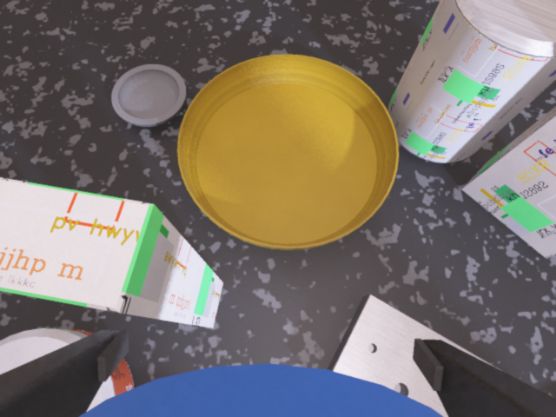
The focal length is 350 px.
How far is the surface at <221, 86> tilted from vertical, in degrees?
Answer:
15
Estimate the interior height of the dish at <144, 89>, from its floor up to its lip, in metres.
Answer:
0.007
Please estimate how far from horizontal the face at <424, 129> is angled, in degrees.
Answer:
90
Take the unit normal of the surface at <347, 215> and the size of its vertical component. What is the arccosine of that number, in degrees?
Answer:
1
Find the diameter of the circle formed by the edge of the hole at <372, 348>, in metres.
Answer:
0.005
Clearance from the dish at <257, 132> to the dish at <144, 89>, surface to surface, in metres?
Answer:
0.019
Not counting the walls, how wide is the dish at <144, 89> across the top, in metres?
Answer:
0.045
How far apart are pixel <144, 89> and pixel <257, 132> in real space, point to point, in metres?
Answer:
0.097
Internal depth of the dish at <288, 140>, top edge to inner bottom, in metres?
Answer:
0.021
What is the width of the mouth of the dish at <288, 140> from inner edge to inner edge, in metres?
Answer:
0.141
